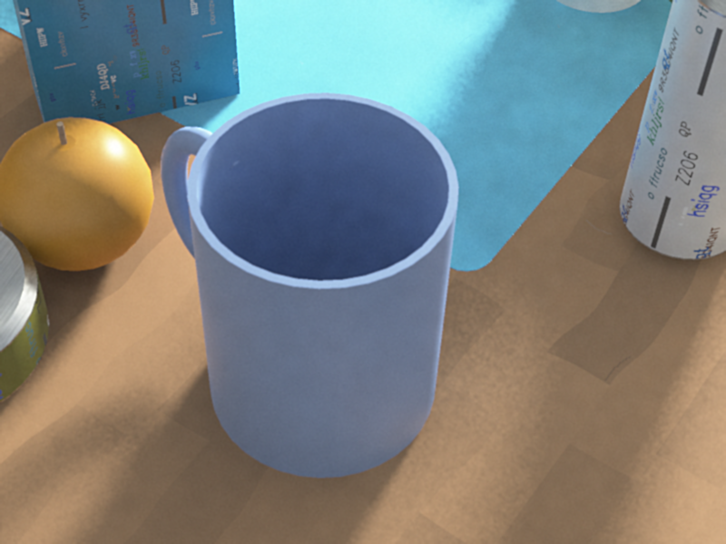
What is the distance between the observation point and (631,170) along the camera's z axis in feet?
1.75

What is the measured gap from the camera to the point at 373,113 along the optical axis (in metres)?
0.44

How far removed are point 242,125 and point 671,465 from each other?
20.4 cm

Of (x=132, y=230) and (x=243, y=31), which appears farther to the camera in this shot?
(x=243, y=31)

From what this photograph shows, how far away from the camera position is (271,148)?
44.9 centimetres

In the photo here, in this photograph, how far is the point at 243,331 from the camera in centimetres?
41.3

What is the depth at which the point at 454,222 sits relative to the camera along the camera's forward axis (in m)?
0.41

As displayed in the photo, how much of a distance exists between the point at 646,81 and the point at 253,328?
0.29 meters

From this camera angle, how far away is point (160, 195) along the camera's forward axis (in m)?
0.56

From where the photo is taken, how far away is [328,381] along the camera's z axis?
42.0cm

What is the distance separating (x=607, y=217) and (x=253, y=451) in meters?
0.20

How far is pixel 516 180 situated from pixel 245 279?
212 mm

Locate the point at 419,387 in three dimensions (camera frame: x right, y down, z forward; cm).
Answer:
(2.0, 4.2, 45.4)

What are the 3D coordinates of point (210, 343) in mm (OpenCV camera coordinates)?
(-53, 25, 444)

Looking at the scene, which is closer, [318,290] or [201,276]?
[318,290]

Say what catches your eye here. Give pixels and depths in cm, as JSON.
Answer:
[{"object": "mug", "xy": [318, 220], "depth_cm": 48.5}]

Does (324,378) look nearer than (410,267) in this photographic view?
No

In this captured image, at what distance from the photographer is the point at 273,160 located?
45.4 cm
